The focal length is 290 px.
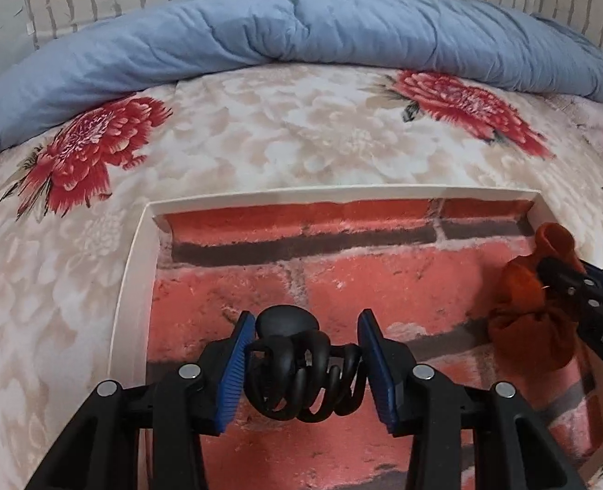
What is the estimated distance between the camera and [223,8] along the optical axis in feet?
1.079

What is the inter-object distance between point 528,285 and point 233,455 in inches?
7.56

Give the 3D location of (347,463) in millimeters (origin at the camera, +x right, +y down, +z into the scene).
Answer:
(23, 111, 113)

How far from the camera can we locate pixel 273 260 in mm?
184

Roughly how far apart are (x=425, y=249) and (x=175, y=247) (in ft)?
0.579

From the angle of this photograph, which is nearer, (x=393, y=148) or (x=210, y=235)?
(x=210, y=235)

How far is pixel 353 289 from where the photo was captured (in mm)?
173

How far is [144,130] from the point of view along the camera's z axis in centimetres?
30.2

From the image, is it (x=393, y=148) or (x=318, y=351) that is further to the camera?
(x=393, y=148)

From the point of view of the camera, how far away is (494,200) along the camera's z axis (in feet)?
0.656

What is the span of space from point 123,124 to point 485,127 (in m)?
0.498

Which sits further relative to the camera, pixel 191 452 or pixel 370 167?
pixel 370 167

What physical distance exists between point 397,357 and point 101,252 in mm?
221

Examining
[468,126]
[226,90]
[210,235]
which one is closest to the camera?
[210,235]

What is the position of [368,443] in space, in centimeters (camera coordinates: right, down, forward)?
(3.4, 10.2, 11.9)

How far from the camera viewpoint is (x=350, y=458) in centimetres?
11.4

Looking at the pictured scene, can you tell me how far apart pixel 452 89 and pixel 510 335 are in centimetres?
43.2

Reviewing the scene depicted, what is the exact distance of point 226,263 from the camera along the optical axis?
7.15 inches

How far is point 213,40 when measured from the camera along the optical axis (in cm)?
34.7

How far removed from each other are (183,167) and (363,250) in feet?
0.592

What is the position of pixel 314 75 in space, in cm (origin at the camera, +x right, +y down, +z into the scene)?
(1.9, -26.0, 38.4)

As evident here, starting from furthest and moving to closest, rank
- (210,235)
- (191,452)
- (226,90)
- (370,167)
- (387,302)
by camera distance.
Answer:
(226,90) > (370,167) > (210,235) > (387,302) > (191,452)

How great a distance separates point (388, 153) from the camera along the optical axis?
0.846 feet
